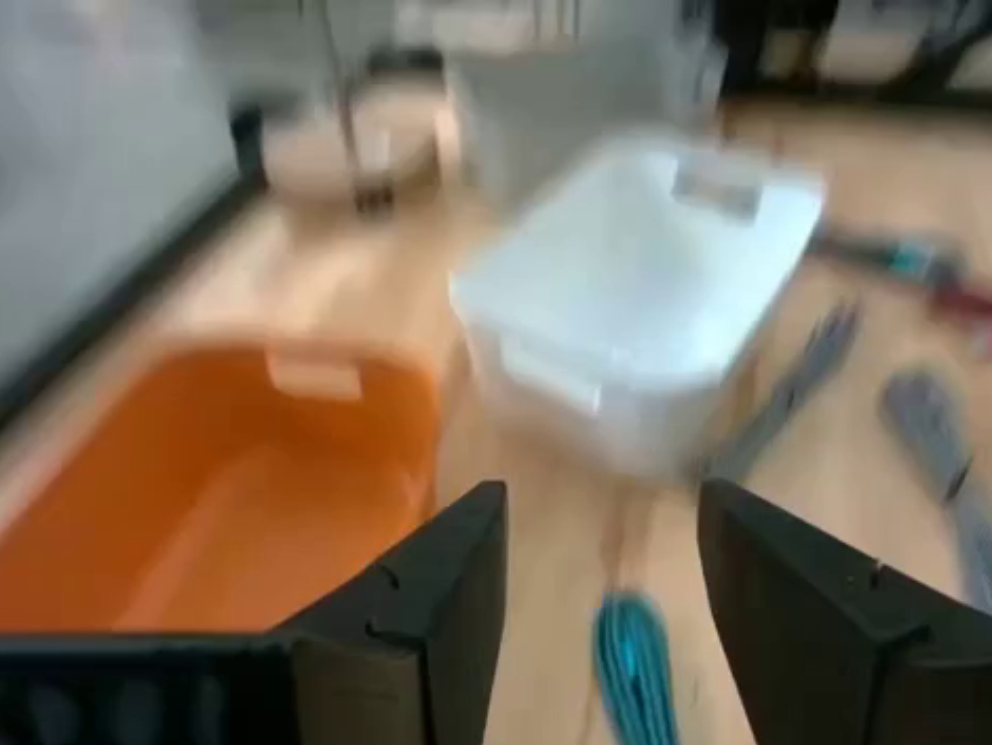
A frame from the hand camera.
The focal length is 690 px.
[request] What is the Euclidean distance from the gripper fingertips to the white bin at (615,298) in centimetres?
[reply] 29.1cm.
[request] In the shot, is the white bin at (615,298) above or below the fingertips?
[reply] Above.
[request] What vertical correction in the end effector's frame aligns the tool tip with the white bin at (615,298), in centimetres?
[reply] Down: 3.1cm.
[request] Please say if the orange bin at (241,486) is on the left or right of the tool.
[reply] Left.
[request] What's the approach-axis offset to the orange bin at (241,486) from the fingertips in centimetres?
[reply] 19.1cm.
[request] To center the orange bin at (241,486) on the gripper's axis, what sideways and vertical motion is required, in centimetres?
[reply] Left: 15.3cm, down: 10.0cm.
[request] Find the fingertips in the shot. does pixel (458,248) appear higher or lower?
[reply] Higher.
